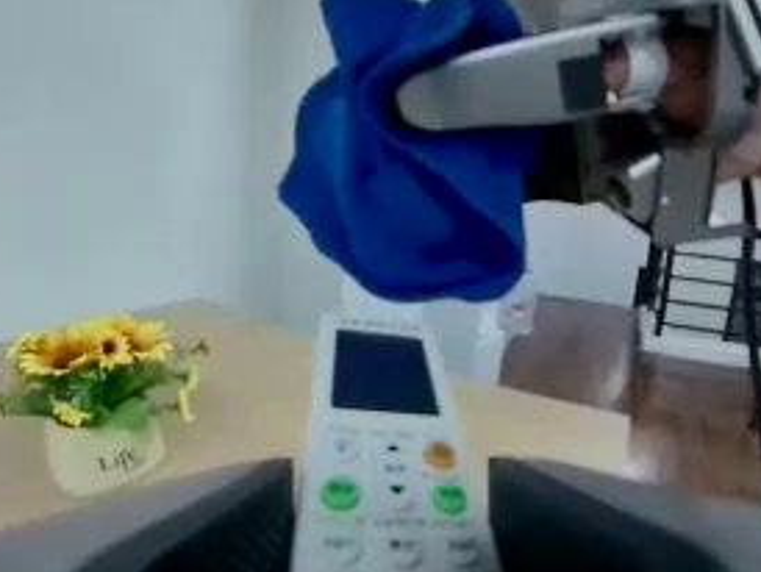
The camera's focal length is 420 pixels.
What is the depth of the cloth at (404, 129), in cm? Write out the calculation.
Actual size ~ 9.4 cm
Opposite edges: (298, 114), (540, 150)
Apparent size = sqrt((540 - 298)**2 + (150 - 114)**2) = 245 px
Distance from the camera = focal length * actual size / apparent size = 420 * 9.4 / 245 = 16.1 cm
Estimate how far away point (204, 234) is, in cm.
100.9
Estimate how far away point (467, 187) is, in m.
0.140
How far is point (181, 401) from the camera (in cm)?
39.2
